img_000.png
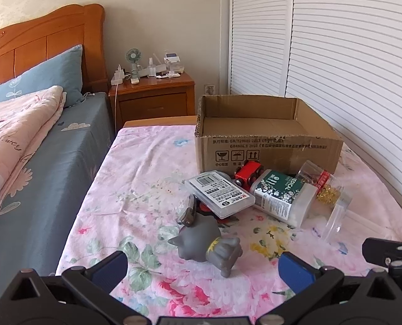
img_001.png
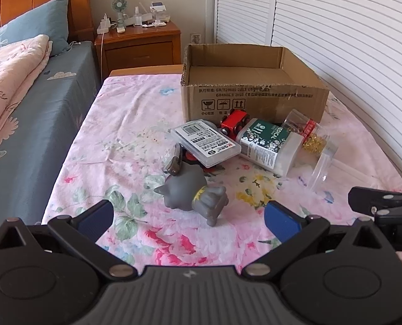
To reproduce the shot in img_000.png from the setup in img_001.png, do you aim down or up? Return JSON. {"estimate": "up"}
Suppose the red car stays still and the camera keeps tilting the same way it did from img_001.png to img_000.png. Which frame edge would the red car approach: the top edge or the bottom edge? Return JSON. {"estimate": "the bottom edge"}
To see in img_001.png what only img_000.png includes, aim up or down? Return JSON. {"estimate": "up"}
